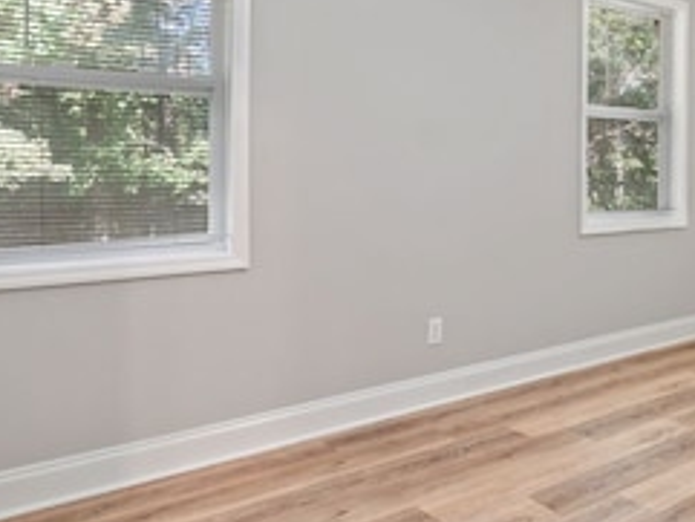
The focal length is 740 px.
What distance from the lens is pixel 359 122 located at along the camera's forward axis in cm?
345

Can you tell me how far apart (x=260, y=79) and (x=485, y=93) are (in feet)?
3.87

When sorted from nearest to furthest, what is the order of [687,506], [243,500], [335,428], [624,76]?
[687,506], [243,500], [335,428], [624,76]

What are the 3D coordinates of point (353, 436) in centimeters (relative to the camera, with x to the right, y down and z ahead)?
(8, 73, 348)

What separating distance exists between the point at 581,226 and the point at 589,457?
61.5 inches

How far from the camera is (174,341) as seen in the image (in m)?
3.23

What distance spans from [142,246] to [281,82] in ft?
2.71

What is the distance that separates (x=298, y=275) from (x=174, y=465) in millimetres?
820

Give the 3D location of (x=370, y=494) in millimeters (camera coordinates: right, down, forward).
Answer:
(126, 805, 2902)

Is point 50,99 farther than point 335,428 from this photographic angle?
No

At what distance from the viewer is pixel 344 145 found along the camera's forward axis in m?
3.43

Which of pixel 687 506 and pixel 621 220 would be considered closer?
pixel 687 506

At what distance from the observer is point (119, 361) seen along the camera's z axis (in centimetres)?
316

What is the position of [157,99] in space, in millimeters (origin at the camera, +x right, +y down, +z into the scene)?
(-695, -654, 3160)

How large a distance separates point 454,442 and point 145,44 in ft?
6.61

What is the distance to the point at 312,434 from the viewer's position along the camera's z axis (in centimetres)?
352

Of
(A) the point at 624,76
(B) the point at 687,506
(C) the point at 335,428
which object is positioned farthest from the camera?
(A) the point at 624,76

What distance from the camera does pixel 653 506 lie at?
254 cm

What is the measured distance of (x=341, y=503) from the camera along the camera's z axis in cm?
286

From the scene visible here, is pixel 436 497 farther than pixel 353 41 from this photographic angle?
No

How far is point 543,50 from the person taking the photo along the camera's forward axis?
3906 millimetres

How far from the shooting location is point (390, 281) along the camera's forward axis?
3.63 meters

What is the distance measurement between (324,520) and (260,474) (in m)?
0.51
